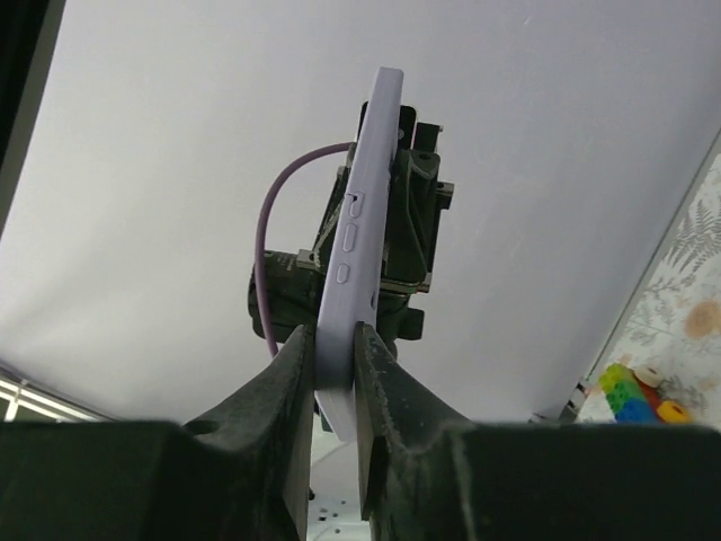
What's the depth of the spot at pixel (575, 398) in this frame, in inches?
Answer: around 29.4 inches
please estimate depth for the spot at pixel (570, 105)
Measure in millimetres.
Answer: around 724 millimetres
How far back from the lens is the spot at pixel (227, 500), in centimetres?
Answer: around 4.6 centimetres
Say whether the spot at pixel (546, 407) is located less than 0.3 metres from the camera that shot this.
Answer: no
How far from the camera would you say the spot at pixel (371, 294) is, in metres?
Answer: around 0.163 metres
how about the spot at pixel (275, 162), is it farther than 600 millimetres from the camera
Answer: yes
